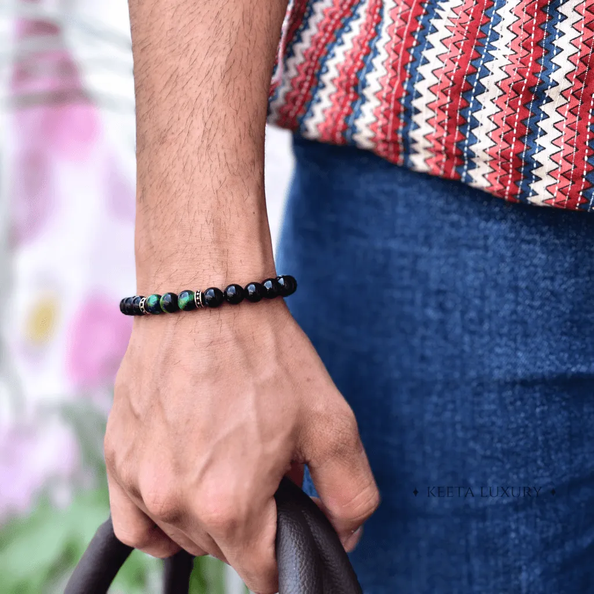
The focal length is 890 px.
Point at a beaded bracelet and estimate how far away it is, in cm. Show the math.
Pixel: (208, 297)
Edge pixels: (119, 310), (296, 286)
Span in the image = √((296 - 119)² + (310 - 286)²) = 179 px
Actual span ≈ 7.4 cm
Distance from the camera = focal length · actual span / span in the image = 890 · 7.4 / 179 = 36.8 cm
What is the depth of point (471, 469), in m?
0.44
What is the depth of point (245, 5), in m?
0.38
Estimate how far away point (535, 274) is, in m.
0.41
